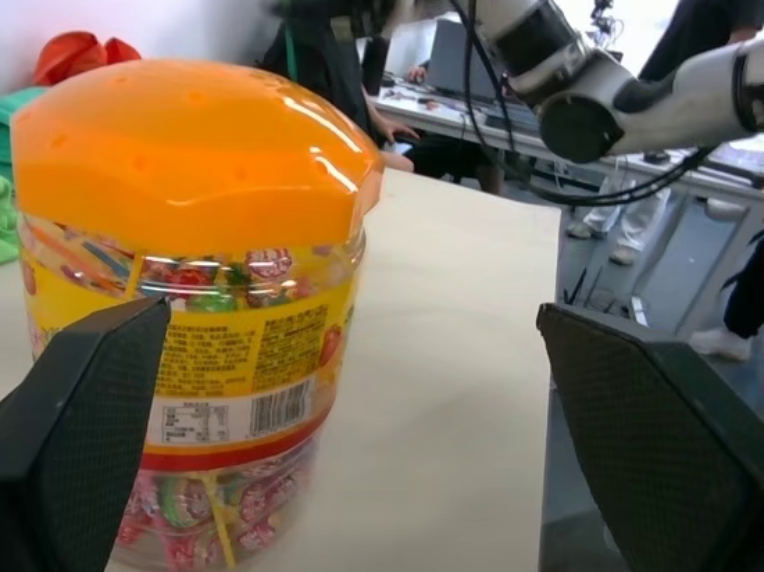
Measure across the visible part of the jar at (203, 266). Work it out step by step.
Actual size: about 21.6 cm
Edges: (190, 61), (224, 565)
Size in pixels = sqrt((224 - 190)^2 + (565 - 61)^2) = 505 px
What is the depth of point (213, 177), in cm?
15.4
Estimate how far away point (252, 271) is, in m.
0.168
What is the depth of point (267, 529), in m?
0.249
